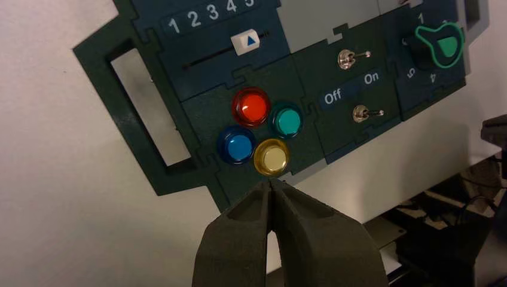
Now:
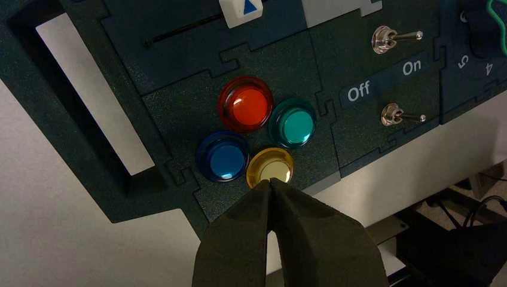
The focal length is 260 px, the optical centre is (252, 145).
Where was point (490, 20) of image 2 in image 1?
[421, 42]
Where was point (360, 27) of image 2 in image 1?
[329, 51]
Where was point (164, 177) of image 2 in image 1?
[195, 160]
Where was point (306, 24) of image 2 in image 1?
[289, 51]
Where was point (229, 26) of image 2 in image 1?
[238, 54]
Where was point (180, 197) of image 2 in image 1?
[206, 176]
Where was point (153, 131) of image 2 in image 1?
[188, 126]
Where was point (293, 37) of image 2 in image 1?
[281, 60]
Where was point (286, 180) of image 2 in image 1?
[283, 164]
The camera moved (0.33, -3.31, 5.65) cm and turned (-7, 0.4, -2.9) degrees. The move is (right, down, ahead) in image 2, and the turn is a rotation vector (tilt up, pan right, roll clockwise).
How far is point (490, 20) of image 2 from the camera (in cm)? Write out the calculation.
Match in image 1: (421, 42)
Lens distortion: small
With the camera's turn undone = (421, 42) rotated by (7, -0.4, 2.9) degrees = (434, 13)
Parallax in x = 434 − 490 = -56 px
Pixels from centre = 434 − 252 = 182 px
Depth = (focal length × move right − pixels from centre × move ahead) / parallax = (260 × 0.33 − 182 × 5.65) / (-56) = (85.8 − 1028.3) / (-56) = -942.5 / (-56) = 16.8 cm
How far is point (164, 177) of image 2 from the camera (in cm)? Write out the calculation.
Match in image 1: (195, 160)
Lens distortion: small
With the camera's turn undone = (195, 160) rotated by (7, -0.4, 2.9) degrees = (193, 125)
Parallax in y = 125 − 177 = -52 px
Pixels from centre = 125 − 145 = -20 px
Depth = (focal length × move down − pixels from centre × move ahead) / parallax = (260 × (-3.31) − (-20) × 5.65) / (-52) = (-860.6 − (-113)) / (-52) = -747.6 / (-52) = 14.4 cm
